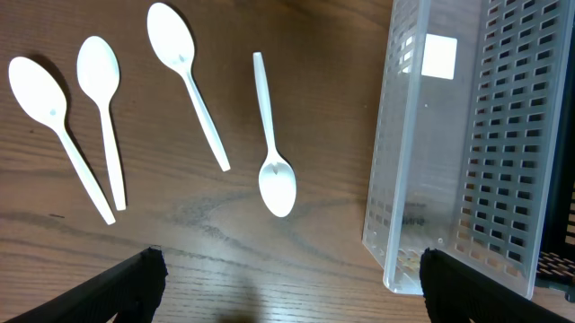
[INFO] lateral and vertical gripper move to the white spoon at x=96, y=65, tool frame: Left 18 centimeters, up 3 centimeters
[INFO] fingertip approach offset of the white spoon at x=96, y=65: 22 centimeters
